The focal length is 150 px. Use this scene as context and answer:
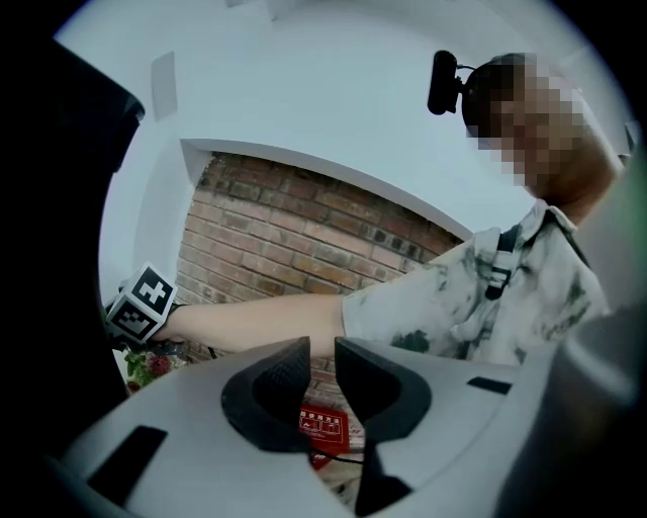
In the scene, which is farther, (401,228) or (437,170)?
(401,228)

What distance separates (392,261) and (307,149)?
0.428 m

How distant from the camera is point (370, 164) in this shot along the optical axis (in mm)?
338

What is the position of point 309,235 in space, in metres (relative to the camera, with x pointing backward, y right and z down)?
(-0.475, -0.044, -0.083)

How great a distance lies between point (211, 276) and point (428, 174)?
769 mm

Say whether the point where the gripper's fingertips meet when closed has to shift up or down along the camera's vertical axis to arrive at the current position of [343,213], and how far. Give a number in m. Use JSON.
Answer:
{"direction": "up", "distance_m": 0.205}

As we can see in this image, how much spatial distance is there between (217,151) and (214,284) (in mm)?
470

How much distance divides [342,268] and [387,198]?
0.855 ft

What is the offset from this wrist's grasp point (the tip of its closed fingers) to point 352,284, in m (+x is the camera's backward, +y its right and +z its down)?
(-0.391, 0.087, 0.025)

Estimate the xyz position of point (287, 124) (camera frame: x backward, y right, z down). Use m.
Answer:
(-0.318, -0.096, -0.361)

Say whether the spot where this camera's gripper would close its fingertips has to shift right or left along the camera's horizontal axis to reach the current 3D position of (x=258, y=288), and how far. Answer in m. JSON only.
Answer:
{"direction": "left", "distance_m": 0.231}

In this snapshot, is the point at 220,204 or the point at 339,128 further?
the point at 220,204

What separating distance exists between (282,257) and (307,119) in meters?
0.408

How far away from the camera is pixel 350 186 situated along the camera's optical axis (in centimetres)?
46.4

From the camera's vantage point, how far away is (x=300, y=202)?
1.513 feet

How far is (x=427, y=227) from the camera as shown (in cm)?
48.8

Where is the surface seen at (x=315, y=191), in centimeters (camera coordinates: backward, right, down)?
(-45.9, -2.6, -22.2)

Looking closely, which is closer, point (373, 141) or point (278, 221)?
point (373, 141)

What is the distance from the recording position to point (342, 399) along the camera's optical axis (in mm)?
568

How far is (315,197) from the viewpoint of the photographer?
1.515 feet

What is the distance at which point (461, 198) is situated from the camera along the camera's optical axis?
1.159 feet

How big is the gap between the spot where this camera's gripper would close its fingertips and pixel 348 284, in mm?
398

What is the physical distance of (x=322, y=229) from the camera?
474mm

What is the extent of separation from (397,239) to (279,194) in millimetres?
419

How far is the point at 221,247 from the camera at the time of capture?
1.529 ft
